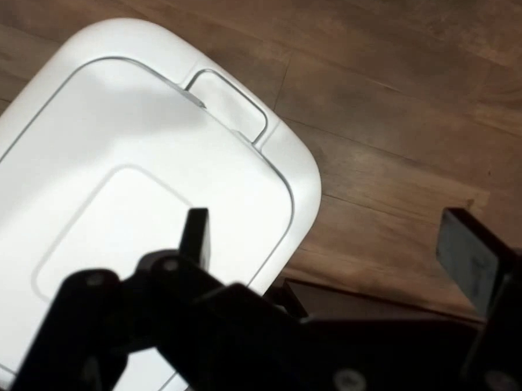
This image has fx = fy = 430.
### In the camera image, which one lacks the other on its left side: the small rectangular button near column 230, row 108 or the lid?
The lid

### Suppose the lid stays put and the small rectangular button near column 230, row 108 is blown toward it. Would the small rectangular button near column 230, row 108 drift to the right in the photo?
No

